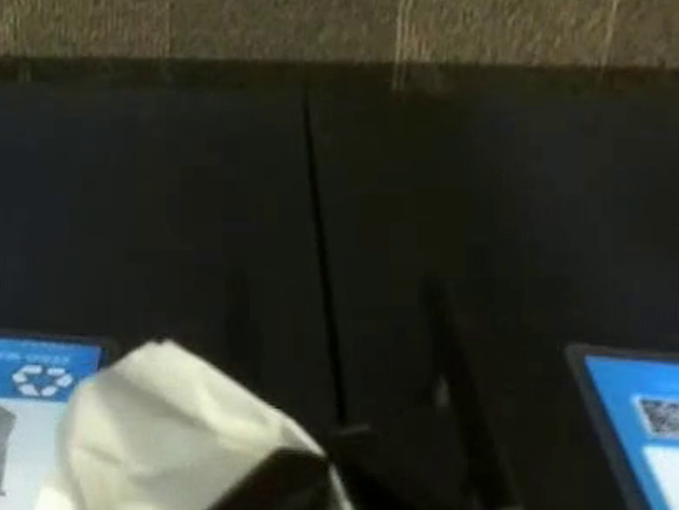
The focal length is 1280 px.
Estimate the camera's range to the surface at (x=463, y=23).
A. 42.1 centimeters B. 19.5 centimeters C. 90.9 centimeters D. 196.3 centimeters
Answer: C.
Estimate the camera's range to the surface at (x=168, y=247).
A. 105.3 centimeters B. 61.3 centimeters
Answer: B.
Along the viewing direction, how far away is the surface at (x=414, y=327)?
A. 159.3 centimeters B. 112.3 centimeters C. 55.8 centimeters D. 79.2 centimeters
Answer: C.
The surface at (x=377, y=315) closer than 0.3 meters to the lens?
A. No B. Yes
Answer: A.
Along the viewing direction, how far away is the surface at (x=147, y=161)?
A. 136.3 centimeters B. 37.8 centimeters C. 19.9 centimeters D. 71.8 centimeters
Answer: D.
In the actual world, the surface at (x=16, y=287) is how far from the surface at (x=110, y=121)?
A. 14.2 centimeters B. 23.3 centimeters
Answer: B.
